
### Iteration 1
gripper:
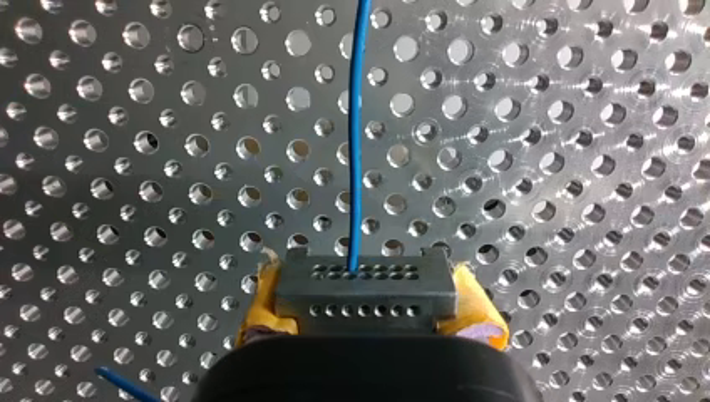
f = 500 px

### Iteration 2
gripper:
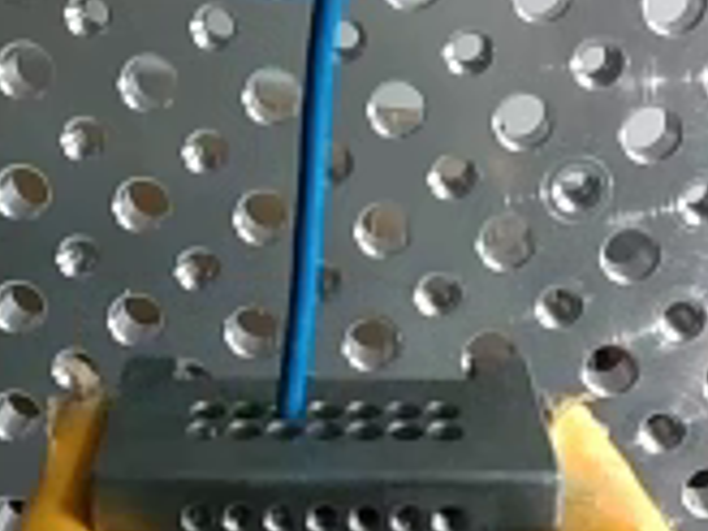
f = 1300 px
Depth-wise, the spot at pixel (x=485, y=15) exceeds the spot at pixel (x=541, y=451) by 80 mm.
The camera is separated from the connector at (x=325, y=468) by 122 mm.
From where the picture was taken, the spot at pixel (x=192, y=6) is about 203 mm away.
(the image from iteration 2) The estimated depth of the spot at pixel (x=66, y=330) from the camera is 219 mm.
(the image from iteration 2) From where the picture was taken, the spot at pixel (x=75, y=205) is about 213 mm away.
